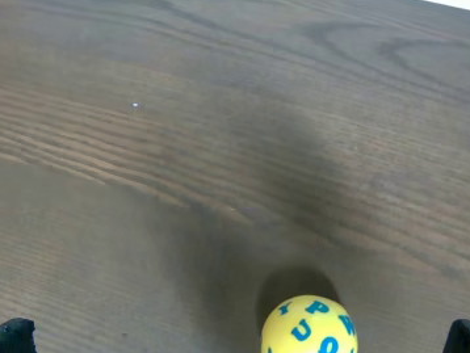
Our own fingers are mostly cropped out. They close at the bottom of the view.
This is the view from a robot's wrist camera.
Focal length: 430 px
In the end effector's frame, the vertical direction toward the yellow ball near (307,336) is down.
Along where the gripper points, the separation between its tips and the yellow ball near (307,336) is 129 millimetres.
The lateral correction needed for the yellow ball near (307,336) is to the right.
